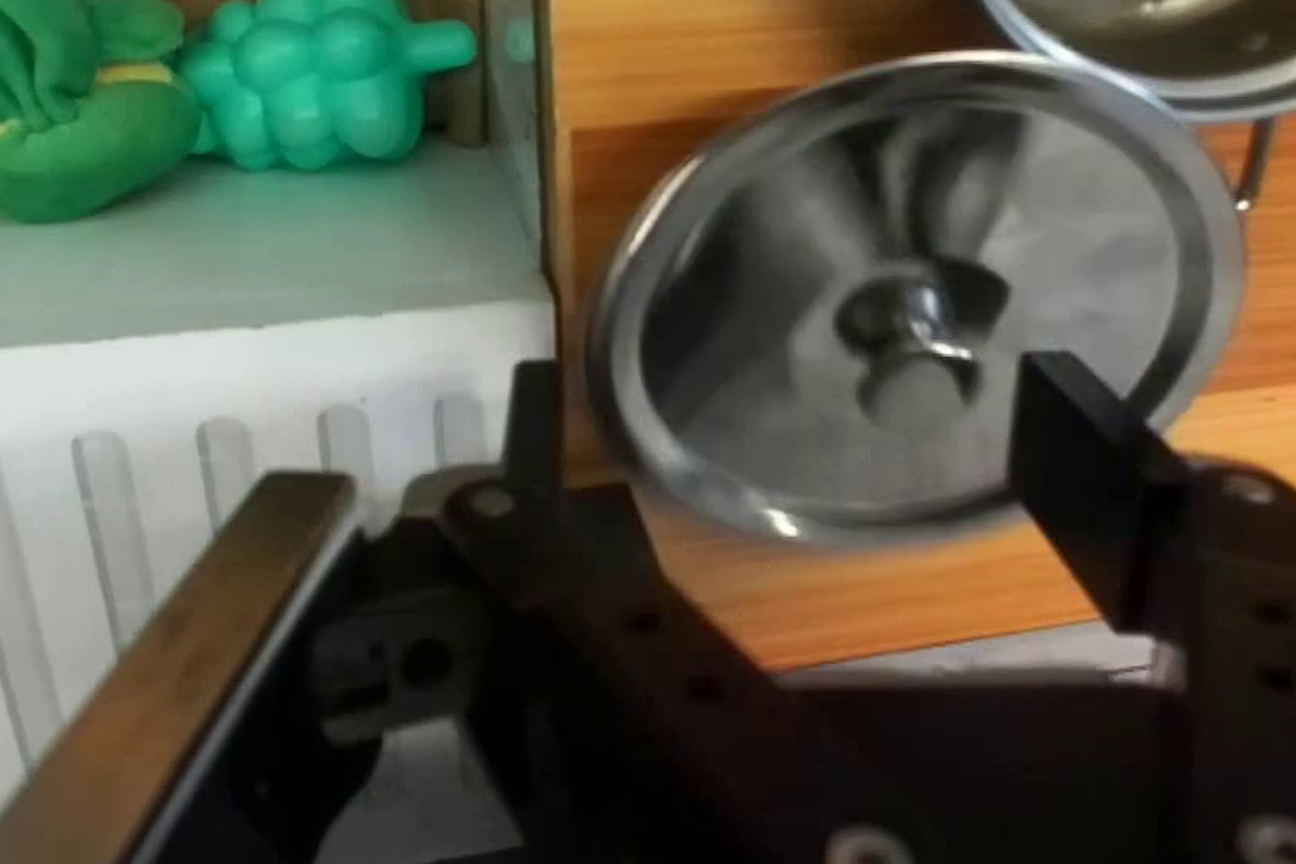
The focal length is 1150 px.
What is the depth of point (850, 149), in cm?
17.3
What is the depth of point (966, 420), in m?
0.193
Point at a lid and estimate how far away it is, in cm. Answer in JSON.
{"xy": [964, 212], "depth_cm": 17.9}
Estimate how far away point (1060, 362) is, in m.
0.161
